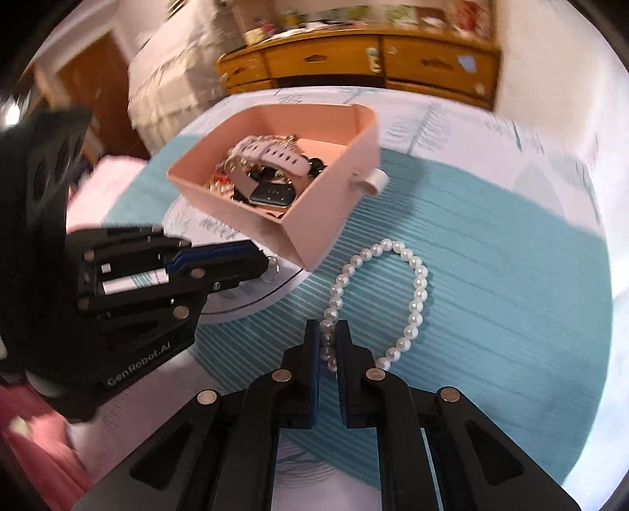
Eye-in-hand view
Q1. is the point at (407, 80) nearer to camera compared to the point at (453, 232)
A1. no

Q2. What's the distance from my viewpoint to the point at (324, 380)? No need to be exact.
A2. Roughly 12 cm.

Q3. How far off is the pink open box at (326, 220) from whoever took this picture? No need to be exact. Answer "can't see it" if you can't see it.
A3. Roughly 14 cm from the viewpoint.

